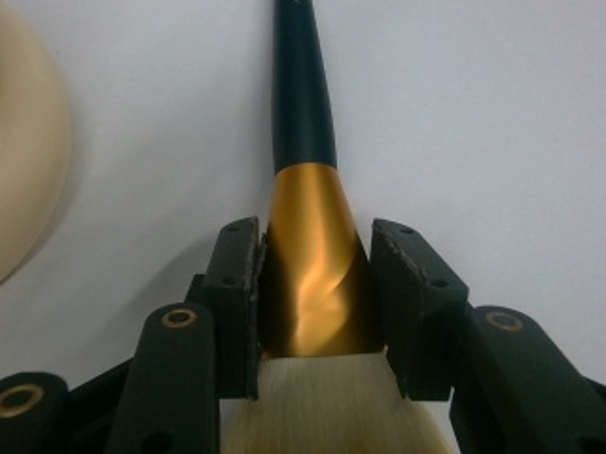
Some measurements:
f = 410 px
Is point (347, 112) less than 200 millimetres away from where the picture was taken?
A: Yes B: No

A

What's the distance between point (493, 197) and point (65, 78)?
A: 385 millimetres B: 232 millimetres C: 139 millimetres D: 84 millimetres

C

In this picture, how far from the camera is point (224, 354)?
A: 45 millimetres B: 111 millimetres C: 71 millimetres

C

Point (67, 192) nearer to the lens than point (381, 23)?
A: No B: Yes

B

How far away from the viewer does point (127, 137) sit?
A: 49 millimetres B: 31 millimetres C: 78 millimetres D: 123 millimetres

D

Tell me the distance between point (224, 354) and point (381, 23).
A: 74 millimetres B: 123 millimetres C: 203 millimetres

B

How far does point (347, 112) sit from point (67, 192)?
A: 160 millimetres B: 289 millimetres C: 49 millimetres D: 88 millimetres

D

